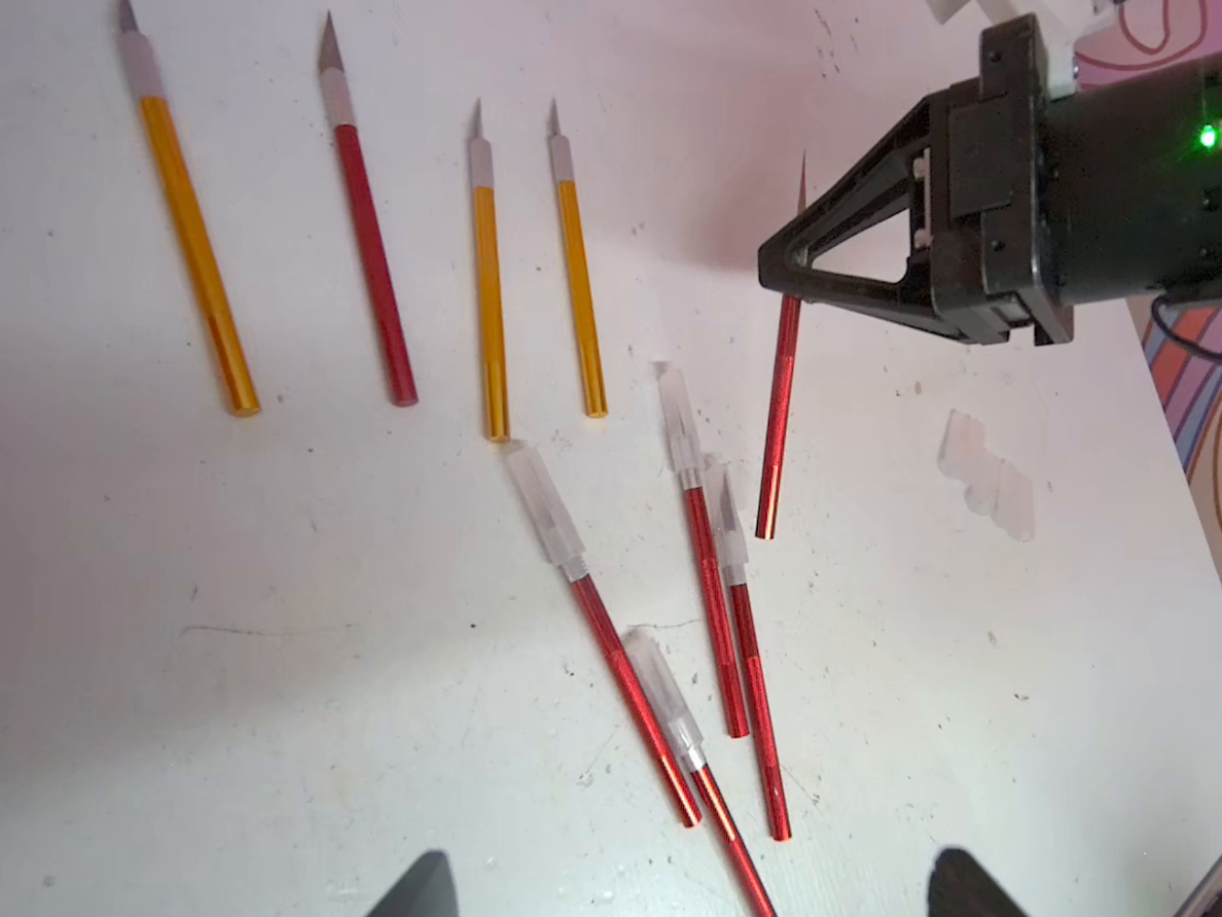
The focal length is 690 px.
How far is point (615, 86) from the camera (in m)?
0.318
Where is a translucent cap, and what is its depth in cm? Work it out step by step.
Location: (527, 466)
Edge pixels: (517, 441), (577, 579)
Size in pixels = √((577 - 517)² + (579 - 441)²) = 150 px
True size ≈ 5.0 cm
Depth = focal length × true size / size in pixels = 690 × 5.0 / 150 = 23.0 cm
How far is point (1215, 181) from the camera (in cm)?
18.3
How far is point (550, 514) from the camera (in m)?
0.241
